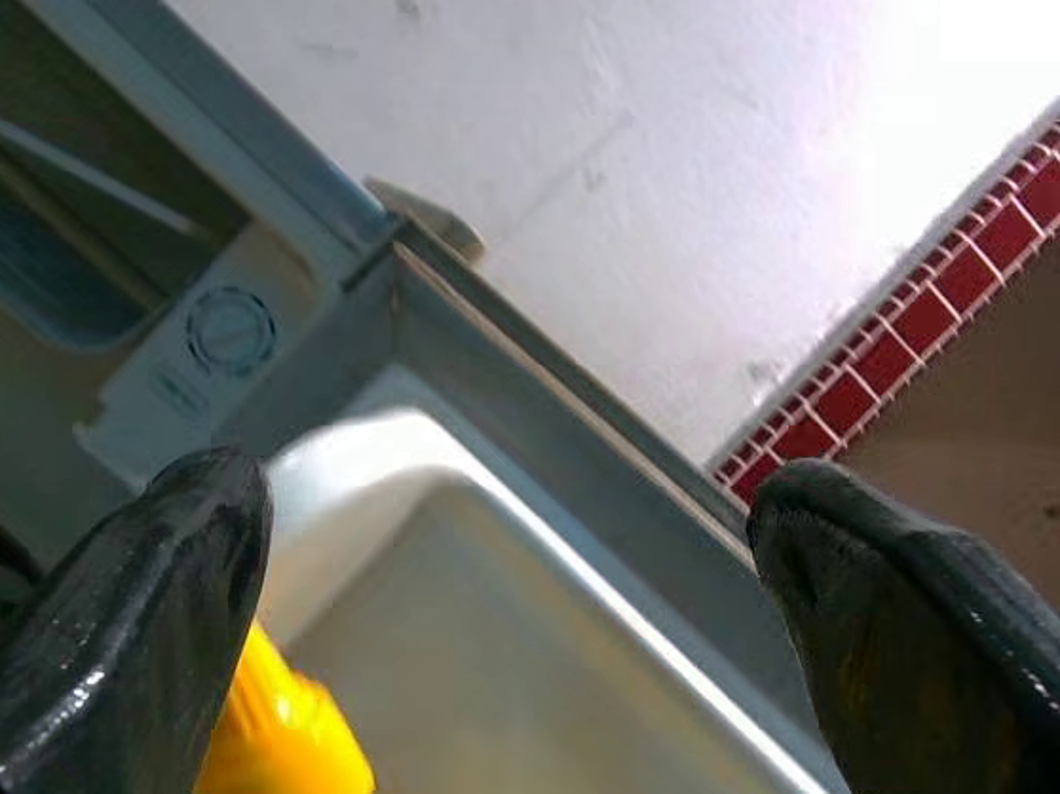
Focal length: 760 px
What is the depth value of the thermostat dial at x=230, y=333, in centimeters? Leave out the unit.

35.6

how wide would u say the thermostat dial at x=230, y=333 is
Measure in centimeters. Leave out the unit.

4.2

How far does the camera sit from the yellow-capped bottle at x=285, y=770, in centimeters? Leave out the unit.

12.2

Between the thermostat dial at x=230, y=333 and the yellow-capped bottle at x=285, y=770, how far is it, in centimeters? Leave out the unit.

26.8

